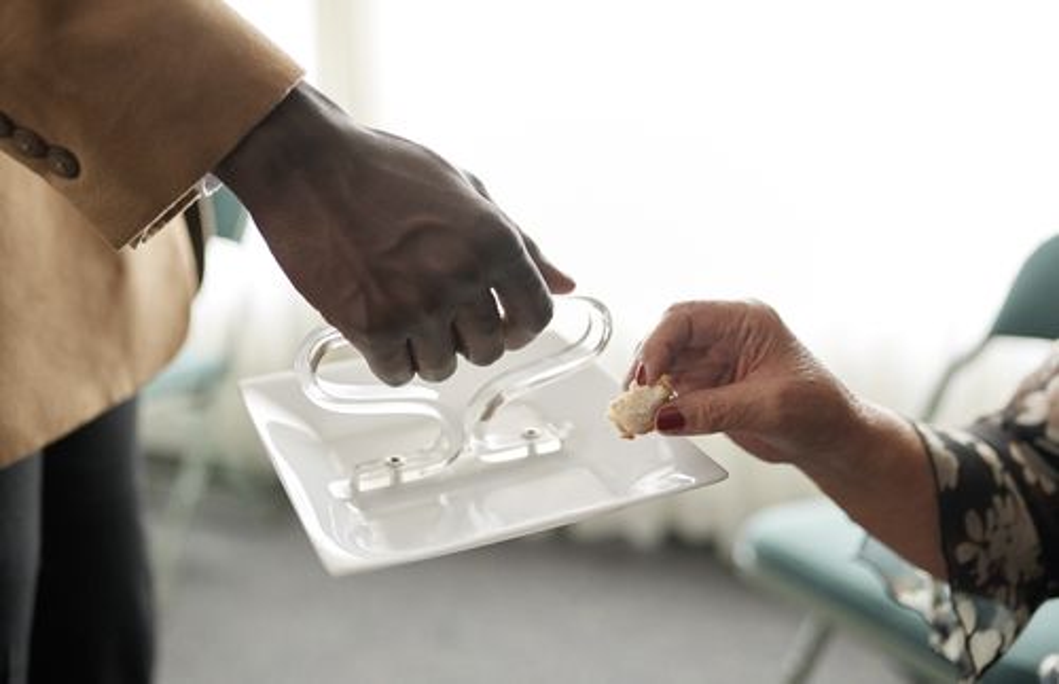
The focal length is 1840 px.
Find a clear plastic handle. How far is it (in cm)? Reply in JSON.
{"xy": [443, 416], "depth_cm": 103.0}
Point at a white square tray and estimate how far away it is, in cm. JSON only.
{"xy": [467, 481], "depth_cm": 98.3}
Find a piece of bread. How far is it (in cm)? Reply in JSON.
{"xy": [638, 407], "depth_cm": 96.7}
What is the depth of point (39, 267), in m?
0.993
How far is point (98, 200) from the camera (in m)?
0.882
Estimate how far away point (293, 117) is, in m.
0.870
